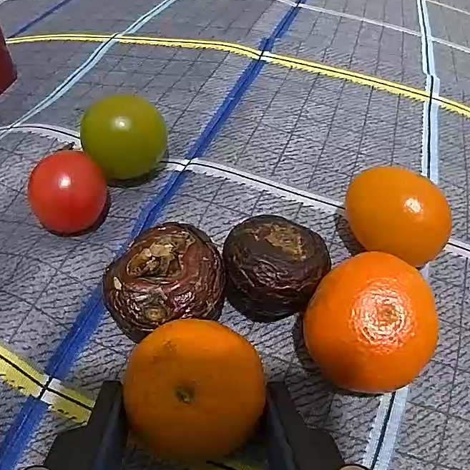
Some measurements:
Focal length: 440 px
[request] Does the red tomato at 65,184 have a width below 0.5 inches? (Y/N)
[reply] N.
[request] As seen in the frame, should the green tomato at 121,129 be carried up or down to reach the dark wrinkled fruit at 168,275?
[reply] Down.
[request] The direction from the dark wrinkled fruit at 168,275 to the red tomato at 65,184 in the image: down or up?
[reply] Up.
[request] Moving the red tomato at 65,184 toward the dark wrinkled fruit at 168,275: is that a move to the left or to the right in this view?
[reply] Right.
